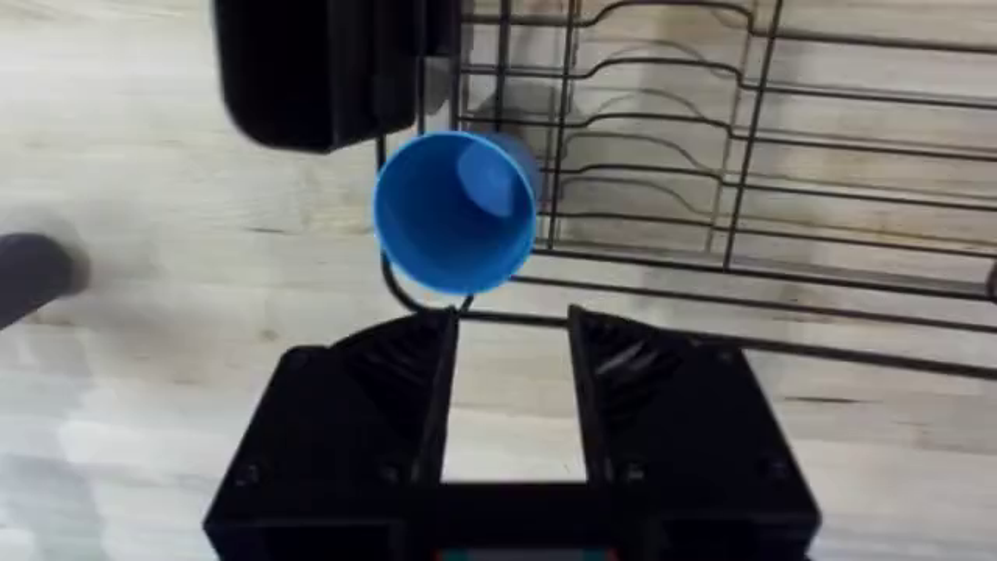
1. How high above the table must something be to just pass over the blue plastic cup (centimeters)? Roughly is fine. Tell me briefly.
It reaches 12 cm.
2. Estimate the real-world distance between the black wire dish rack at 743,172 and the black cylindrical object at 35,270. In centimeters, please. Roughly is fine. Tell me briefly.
approx 48 cm
